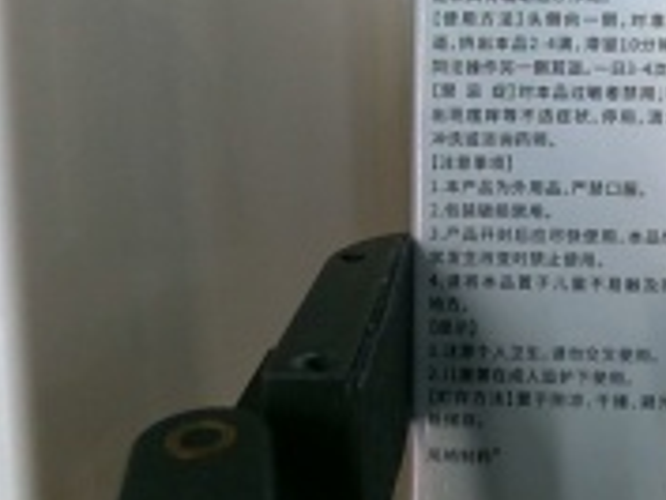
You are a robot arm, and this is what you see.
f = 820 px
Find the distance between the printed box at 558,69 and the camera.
The camera is 87 mm from the printed box at 558,69.
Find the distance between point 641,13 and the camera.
The camera is 84 mm from point 641,13.
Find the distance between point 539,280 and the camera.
The camera is 88 mm from point 539,280.
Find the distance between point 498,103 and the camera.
The camera is 88 mm from point 498,103.
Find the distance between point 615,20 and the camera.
The camera is 85 mm from point 615,20.
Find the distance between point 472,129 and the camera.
The camera is 89 mm from point 472,129.
